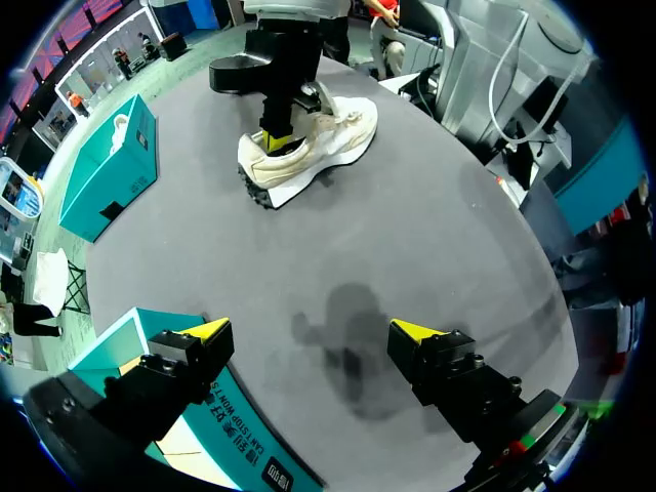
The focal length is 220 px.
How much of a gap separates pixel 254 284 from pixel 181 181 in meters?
0.286

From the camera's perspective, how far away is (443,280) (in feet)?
0.952

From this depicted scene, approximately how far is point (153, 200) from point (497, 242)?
0.710 meters

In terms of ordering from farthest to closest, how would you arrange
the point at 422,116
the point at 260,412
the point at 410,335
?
the point at 422,116, the point at 260,412, the point at 410,335

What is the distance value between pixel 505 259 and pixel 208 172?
23.57 inches

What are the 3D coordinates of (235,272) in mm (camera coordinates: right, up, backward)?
(-130, -41, -311)

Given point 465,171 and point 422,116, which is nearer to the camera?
point 465,171

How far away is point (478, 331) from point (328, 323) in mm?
243

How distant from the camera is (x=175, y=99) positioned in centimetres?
52.8

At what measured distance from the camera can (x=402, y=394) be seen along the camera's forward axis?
0.789 ft

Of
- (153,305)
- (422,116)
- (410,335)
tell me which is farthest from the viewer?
(422,116)

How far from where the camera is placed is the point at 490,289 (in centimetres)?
27.8

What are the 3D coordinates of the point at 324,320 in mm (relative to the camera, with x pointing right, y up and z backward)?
(5, -102, -283)

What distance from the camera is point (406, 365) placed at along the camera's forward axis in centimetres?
8.5

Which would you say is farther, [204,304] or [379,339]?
[204,304]

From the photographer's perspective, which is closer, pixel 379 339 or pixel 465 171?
pixel 379 339

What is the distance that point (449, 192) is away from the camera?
0.337m

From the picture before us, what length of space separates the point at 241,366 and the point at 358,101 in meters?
0.485

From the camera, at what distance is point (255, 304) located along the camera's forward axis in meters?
0.294

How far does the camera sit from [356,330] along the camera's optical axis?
276mm

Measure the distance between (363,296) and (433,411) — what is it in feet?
0.734

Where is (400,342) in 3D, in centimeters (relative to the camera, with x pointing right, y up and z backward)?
(3.9, -4.8, -9.4)

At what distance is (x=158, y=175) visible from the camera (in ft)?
1.294
